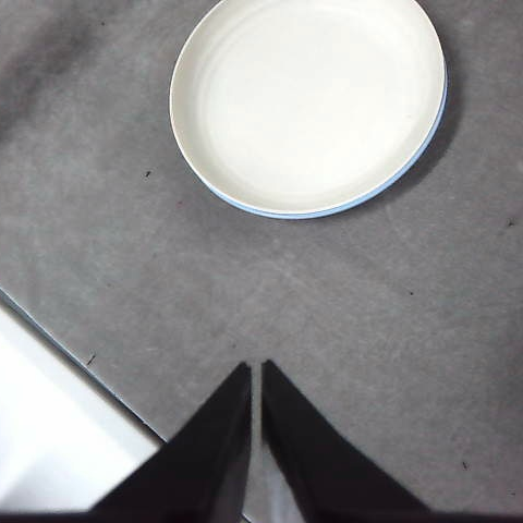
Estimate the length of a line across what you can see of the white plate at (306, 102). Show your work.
Actual size: about 20.3 cm
Opposite edges: (170, 108), (441, 108)
Size in the image = 441 - 170 = 271 px
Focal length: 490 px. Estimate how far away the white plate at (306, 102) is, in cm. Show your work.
Distance from the camera = focal length * actual size / size in the image = 490 * 20.3 / 271 = 36.7 cm
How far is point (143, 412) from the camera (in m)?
0.35
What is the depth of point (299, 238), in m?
0.36
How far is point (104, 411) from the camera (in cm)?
36.0
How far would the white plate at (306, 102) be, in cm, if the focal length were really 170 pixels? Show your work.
Distance from the camera = focal length * actual size / size in the image = 170 * 20.3 / 271 = 12.7 cm
